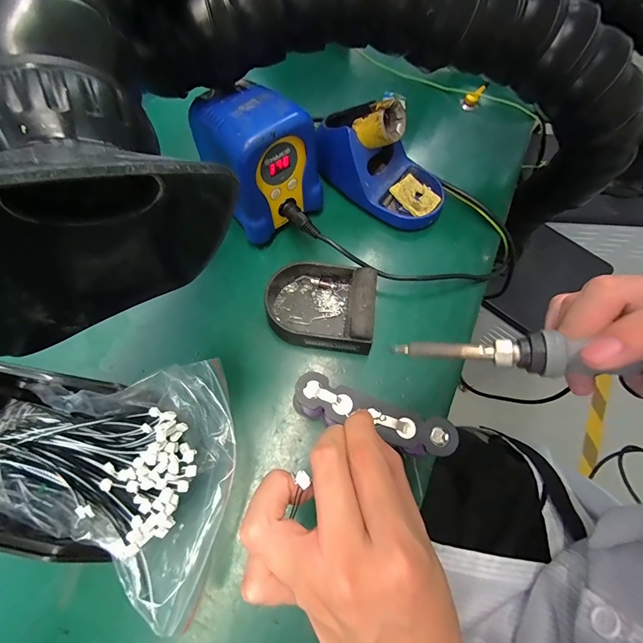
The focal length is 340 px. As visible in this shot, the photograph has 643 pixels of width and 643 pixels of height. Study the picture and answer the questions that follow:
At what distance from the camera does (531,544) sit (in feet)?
1.201

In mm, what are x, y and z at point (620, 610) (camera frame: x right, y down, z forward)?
(208, 201, 236)

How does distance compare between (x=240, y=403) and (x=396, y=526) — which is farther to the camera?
(x=240, y=403)

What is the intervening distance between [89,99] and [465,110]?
474 millimetres

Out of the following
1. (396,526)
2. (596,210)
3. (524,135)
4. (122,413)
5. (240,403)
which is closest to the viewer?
(396,526)

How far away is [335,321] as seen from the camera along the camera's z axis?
324mm

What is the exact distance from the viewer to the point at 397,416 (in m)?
0.224

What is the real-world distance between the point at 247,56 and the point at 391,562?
349mm

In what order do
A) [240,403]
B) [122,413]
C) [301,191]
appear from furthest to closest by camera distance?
[301,191] → [240,403] → [122,413]

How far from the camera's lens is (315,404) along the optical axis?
226 mm

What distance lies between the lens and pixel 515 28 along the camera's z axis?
284 millimetres

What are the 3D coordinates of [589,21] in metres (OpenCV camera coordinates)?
(0.224, -0.251, 0.283)

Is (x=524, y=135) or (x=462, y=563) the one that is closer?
(x=462, y=563)

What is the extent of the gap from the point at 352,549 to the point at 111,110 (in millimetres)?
210

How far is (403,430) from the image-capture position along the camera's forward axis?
0.221 m

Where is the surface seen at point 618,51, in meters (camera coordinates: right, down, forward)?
(0.260, -0.237, 0.298)

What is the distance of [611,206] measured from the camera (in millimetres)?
776

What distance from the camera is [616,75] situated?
305mm

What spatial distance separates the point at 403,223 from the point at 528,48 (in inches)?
6.92

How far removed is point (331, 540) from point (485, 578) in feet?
0.991

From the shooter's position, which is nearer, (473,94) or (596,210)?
(473,94)

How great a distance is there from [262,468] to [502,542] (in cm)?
28.4

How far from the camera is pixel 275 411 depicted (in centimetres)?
29.8
